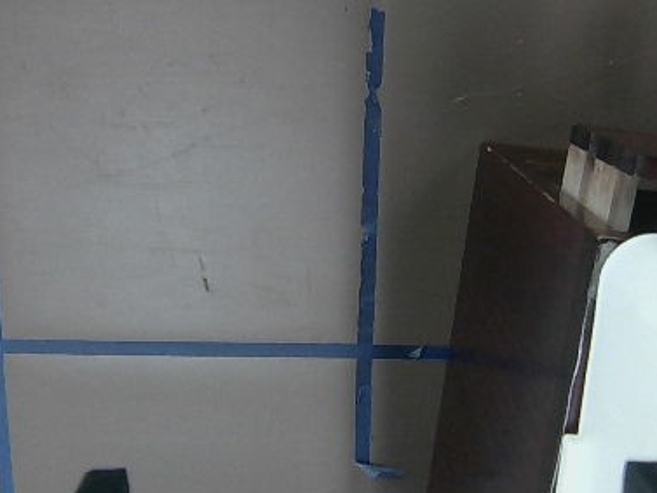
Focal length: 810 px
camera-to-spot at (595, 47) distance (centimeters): 47
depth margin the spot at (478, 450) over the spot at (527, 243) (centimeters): 6
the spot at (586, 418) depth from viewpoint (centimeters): 29
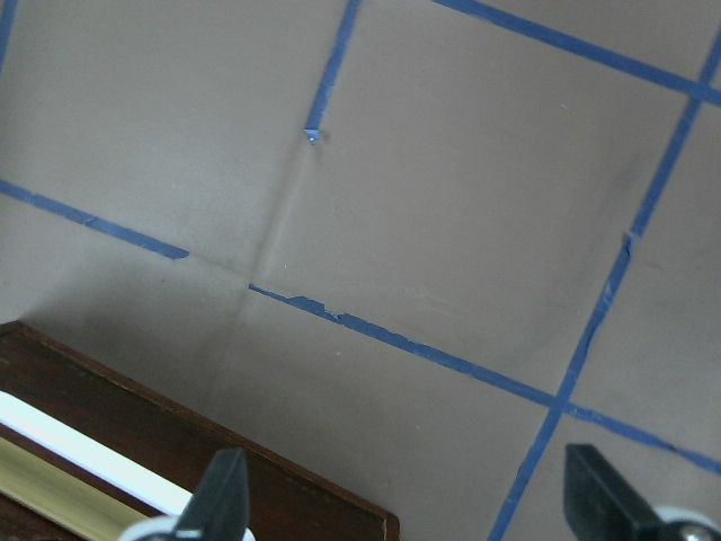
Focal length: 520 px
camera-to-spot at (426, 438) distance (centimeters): 40
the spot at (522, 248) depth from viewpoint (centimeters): 38
